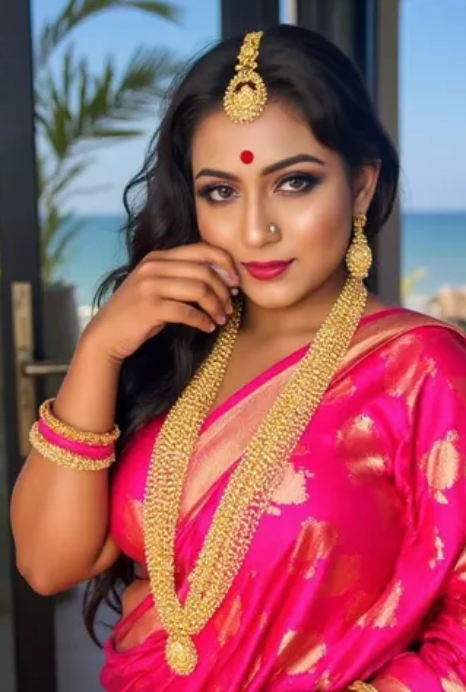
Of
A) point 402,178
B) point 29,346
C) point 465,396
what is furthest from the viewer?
point 29,346

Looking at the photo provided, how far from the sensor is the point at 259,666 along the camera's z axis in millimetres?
1038

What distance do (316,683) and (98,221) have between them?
1.44m

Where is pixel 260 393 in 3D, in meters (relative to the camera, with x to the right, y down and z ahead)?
(0.03, 0.05, 1.10)

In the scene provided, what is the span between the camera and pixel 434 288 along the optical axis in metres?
23.4

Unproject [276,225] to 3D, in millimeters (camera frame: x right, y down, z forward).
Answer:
(43, -117, 1038)

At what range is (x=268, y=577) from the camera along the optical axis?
101cm

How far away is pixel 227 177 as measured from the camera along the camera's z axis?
3.42 feet

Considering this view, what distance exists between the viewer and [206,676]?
3.45 ft

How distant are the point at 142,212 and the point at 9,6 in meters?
1.07

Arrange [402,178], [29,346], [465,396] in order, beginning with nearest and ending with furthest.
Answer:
1. [465,396]
2. [402,178]
3. [29,346]

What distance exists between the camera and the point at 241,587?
40.5 inches

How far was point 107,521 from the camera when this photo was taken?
3.75 feet

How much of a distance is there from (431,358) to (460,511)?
151 millimetres

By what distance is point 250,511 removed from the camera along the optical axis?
102 cm

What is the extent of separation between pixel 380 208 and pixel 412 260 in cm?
2376

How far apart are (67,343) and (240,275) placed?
4.16 feet

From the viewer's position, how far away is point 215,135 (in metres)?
1.05

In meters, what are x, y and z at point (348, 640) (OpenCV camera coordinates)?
(0.11, 0.29, 1.03)

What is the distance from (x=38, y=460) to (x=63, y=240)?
3.95 ft

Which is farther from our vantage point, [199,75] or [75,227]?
[75,227]

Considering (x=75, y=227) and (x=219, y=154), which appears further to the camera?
(x=75, y=227)

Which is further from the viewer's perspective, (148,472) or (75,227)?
(75,227)
